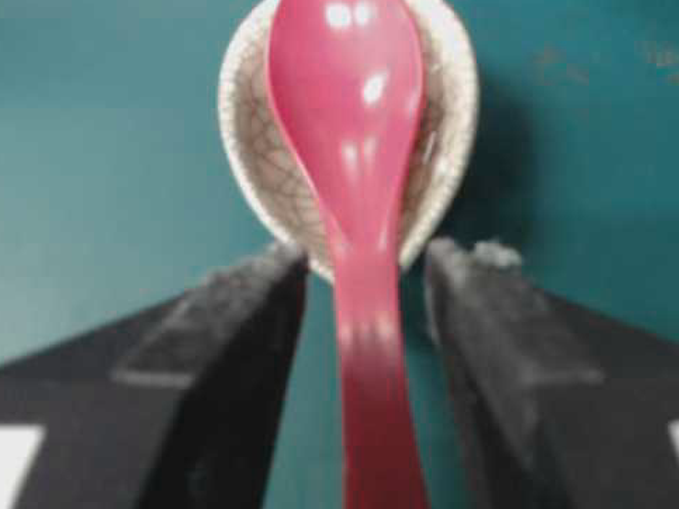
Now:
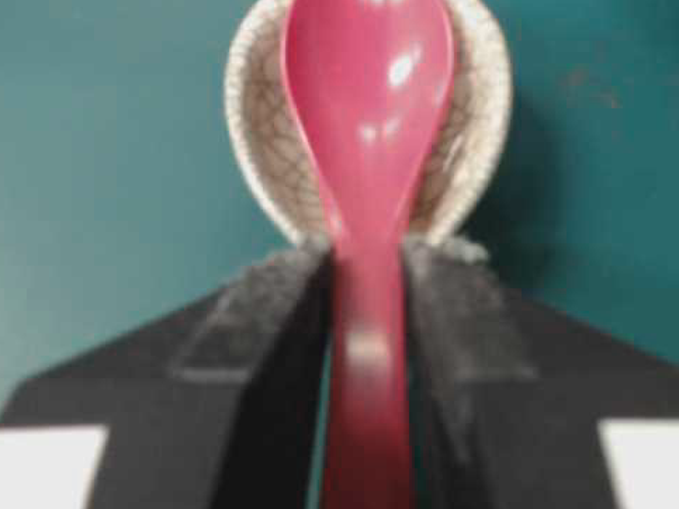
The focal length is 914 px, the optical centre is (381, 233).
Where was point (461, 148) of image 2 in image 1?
[437, 144]
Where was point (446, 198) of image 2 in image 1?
[427, 195]
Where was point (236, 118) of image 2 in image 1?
[232, 141]
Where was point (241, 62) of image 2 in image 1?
[230, 87]
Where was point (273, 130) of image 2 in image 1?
[267, 143]
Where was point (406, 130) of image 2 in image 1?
[384, 138]
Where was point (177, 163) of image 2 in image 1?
[186, 177]
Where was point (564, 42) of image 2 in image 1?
[533, 20]
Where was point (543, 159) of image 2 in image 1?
[519, 138]
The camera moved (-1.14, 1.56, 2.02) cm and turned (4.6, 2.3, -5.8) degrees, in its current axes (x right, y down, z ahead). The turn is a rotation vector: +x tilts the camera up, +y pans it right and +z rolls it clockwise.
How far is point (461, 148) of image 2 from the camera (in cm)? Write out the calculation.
In image 1: (437, 144)
Lens distortion: small
Corrected for the turn = (437, 144) rotated by (-4.6, -2.3, 5.8) degrees = (405, 222)
Parallax in y = 222 - 148 = 74 px
Pixels from centre = 222 - 233 = -11 px
Depth = (focal length * move down - pixels from centre * move ahead) / parallax = (914 * 1.56 - (-11) * 2.02) / 74 = (1425.84 - (-22.22)) / 74 = 1448.06 / 74 = 19.6 cm
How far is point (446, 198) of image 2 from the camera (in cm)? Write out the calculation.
In image 1: (427, 195)
Lens distortion: small
Corrected for the turn = (427, 195) rotated by (-4.6, -2.3, 5.8) degrees = (390, 271)
Parallax in y = 271 - 198 = 73 px
Pixels from centre = 271 - 233 = 38 px
Depth = (focal length * move down - pixels from centre * move ahead) / parallax = (914 * 1.56 - 38 * 2.02) / 73 = (1425.84 - 76.76) / 73 = 1349.08 / 73 = 18.5 cm
